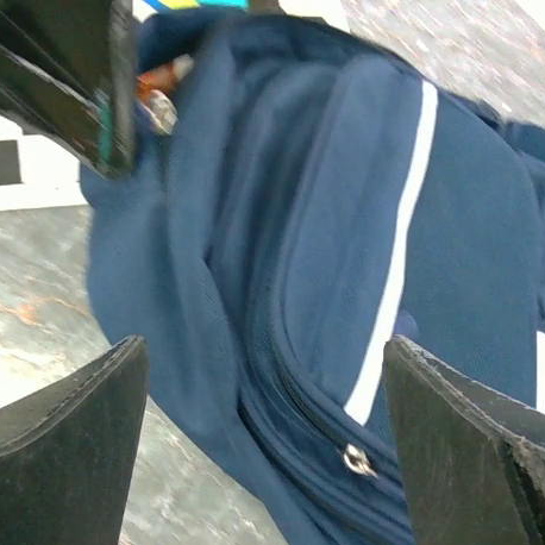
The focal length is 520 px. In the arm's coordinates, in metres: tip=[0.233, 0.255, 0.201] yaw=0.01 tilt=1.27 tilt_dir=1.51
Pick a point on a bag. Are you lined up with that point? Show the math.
Bag: at (320, 223)
Where the gripper would land if lowered straight down: (222, 394)
Gap right in the image: about 0.043 m
Gap up in the image: about 0.082 m
Image right, in the arm's axes = (cos(yaw), sin(yaw)) = (cos(0.01), sin(0.01)) = (1.000, 0.010)
Image up, in the arm's axes = (-sin(yaw), cos(yaw)) = (-0.010, 1.000)
Move = gap right * image right + gap up * image up = 0.043 * (1.000, 0.010) + 0.082 * (-0.010, 1.000) = (0.042, 0.082) m
New position = tip + move = (0.233, 0.255) + (0.042, 0.082) = (0.275, 0.337) m
Length of the move = sqrt(0.042^2 + 0.082^2) = 0.092 m
Lined up (within 0.02 m)? 0.092 >= 0.02, so no
